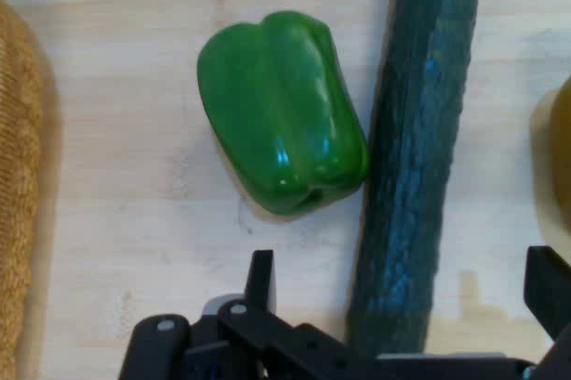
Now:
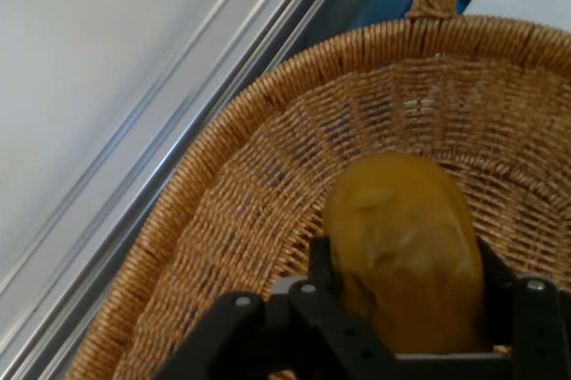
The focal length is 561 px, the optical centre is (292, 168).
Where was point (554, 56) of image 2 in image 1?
out of view
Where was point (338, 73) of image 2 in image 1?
out of view
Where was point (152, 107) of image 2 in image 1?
out of view
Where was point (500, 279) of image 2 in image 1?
on the gripper
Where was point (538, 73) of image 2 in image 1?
out of view
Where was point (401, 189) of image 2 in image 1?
out of view
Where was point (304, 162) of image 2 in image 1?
out of view
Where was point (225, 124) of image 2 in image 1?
out of view
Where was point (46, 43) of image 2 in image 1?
out of view
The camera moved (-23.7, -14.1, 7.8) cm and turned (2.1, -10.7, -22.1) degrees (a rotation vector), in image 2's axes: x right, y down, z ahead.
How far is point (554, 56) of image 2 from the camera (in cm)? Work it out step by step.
Match in image 1: out of view, so can't triangulate
Estimated depth: about 27.1 cm
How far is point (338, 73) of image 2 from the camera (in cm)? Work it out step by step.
Match in image 1: out of view, so can't triangulate
Estimated depth: about 30.7 cm
